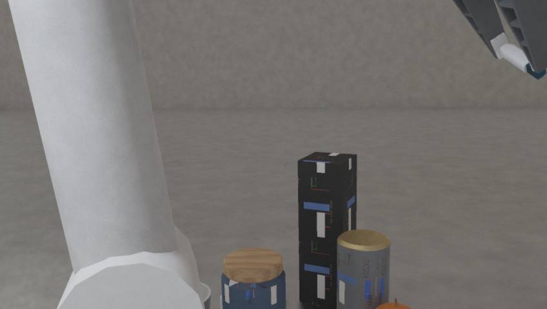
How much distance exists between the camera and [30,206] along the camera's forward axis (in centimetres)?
119.9

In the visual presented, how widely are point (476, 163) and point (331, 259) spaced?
1127 mm

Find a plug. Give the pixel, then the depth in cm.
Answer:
(519, 60), 36.6 cm

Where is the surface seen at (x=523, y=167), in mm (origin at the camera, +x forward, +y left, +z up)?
(1527, -802, -40)

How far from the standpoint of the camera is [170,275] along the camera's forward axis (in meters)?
0.28

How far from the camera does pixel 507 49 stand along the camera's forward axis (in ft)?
1.24

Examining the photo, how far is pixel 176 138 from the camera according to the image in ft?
7.55

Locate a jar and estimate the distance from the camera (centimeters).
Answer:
(253, 280), 49.1 centimeters

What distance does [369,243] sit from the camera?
0.58 metres

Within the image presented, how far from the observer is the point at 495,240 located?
90.8 cm

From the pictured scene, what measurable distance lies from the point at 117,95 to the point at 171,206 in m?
0.93

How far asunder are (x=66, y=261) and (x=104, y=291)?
644 mm

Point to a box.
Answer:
[324, 221]

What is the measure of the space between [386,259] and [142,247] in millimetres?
364

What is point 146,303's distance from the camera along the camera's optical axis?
0.28 m

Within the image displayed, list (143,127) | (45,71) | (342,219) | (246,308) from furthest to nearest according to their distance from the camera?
(342,219) → (246,308) → (143,127) → (45,71)

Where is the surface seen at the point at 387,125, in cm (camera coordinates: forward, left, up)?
(260.5, -62.3, 15.7)

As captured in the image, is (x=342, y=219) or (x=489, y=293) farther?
(x=489, y=293)

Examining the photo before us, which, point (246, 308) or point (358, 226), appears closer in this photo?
point (246, 308)

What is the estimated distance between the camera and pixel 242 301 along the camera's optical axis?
1.619 feet
